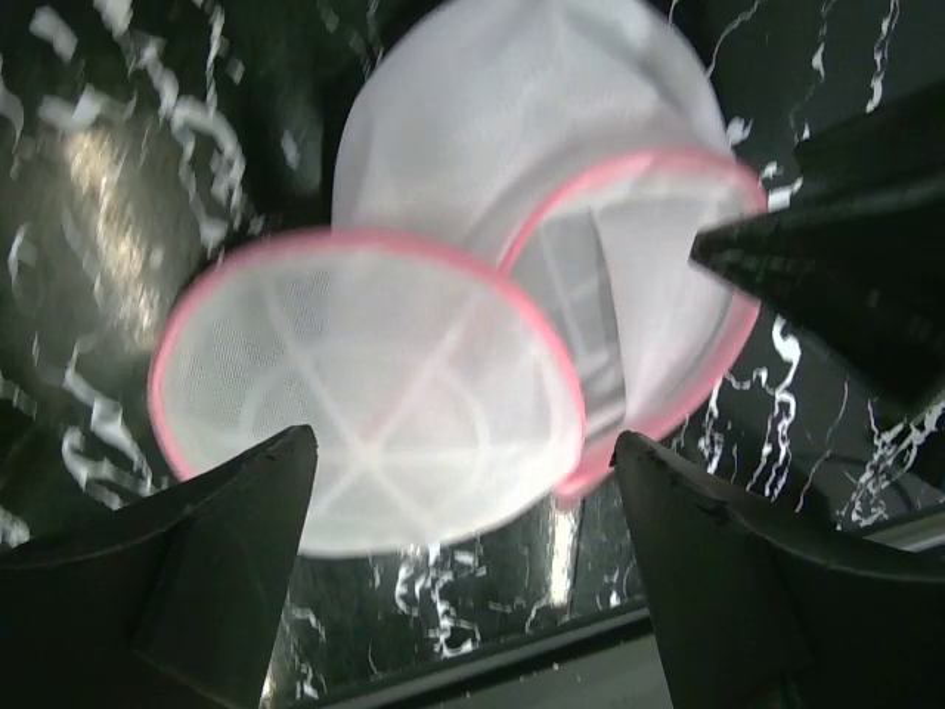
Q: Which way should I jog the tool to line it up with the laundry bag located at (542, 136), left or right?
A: right
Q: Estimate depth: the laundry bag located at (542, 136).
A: about 18.7 centimeters
